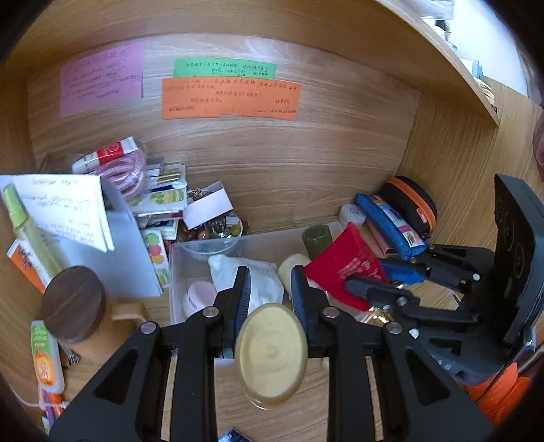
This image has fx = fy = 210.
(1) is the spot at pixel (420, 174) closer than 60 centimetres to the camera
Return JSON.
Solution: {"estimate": true}
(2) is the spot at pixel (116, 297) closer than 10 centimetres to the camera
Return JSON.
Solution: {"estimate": false}
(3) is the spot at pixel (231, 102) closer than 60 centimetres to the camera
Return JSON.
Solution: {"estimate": true}
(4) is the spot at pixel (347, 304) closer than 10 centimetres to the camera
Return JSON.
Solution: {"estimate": false}
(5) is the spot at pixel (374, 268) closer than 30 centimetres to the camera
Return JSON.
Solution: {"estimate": true}
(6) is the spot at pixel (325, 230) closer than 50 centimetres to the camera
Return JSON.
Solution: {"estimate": true}
